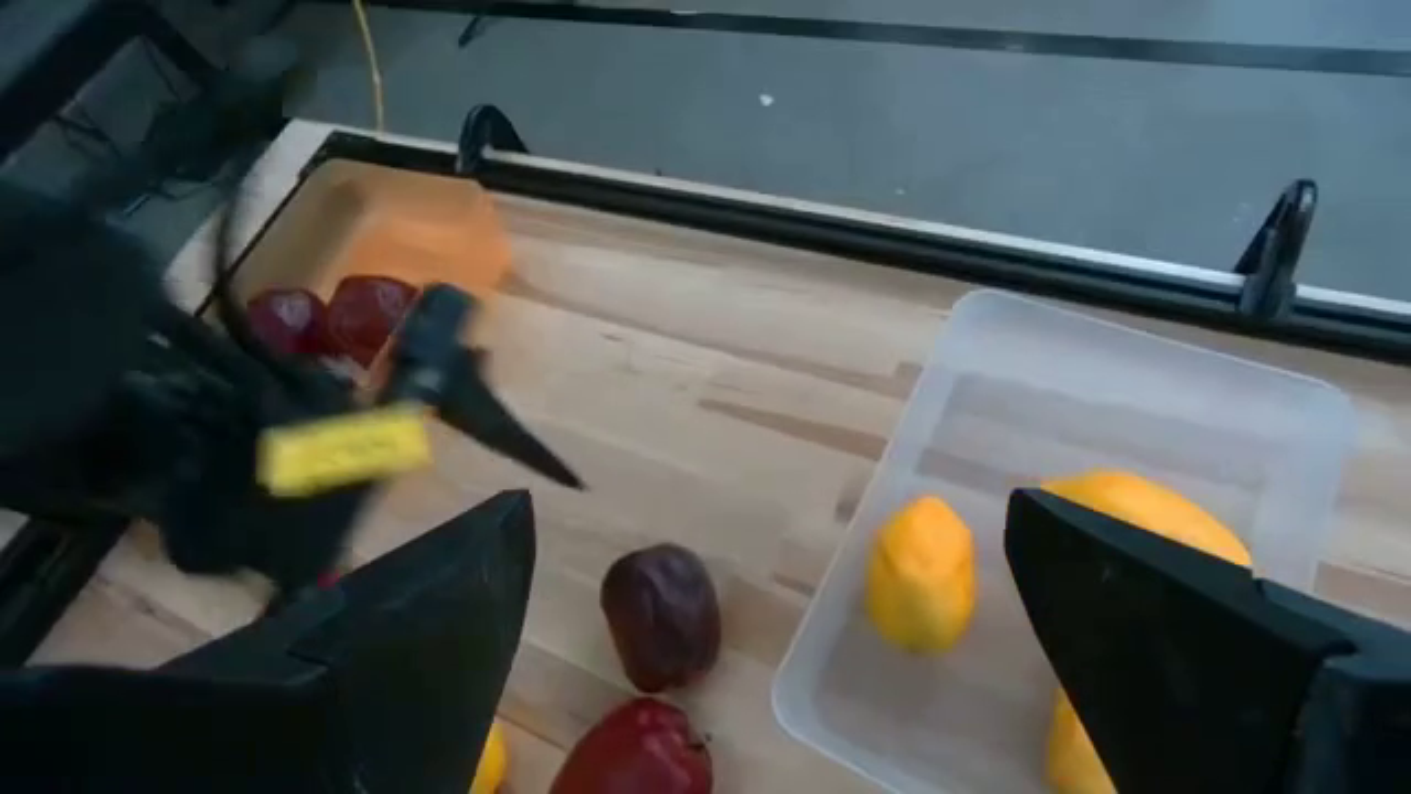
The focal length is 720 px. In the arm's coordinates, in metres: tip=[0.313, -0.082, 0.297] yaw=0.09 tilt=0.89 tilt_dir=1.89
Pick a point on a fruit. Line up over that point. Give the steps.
Fruit: at (658, 603)
Going straight down, the gripper lands at: (898, 708)
Gap right in the picture ≈ -0.113 m
Gap up in the picture ≈ 0.047 m
Picture right, in the arm's axes = (cos(yaw), sin(yaw)) = (cos(0.09), sin(0.09)) = (0.996, 0.090)
Picture up, in the arm's axes = (-sin(yaw), cos(yaw)) = (-0.090, 0.996)
Move = gap right × picture right + gap up × picture up = -0.113 × (0.996, 0.090) + 0.047 × (-0.090, 0.996) = (-0.117, 0.037) m
Goal = tip + move = (0.313, -0.082) + (-0.117, 0.037) = (0.196, -0.045) m
Length of the move = √((-0.117)² + 0.037²) = 0.123 m
Lined up before the move (within 0.02 m)? 0.123 ≥ 0.02, so no
